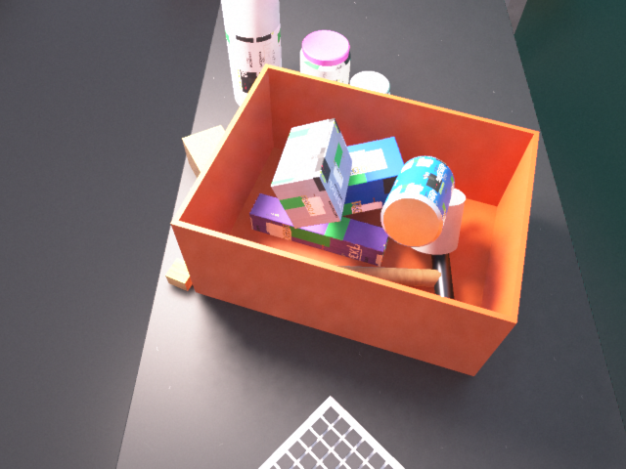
(1) Tell me how far it is between pixel 124,149 and pixel 470,411.
[a] 175.6 centimeters
[b] 93.6 centimeters
Solution: a
(2) I need the actual distance from the can at 419,202 to the block at 179,276, not the on-screen one.
[a] 55.1 centimeters
[b] 35.4 centimeters
[c] 85.9 centimeters
[d] 133.7 centimeters
Solution: b
(3) Distance of pixel 470,411 from the lens?
[a] 131.4 centimeters
[b] 507.4 centimeters
[c] 66.9 centimeters
[d] 258.2 centimeters
Solution: c
(4) Please give distance of the box at 322,236 from pixel 587,221.
[a] 151.6 centimeters
[b] 72.9 centimeters
[c] 655.8 centimeters
[d] 315.3 centimeters
Solution: a
(5) I'd like the distance from the camera to the block at 179,276.
[a] 74.8 centimeters
[b] 21.0 centimeters
[c] 39.6 centimeters
Solution: a
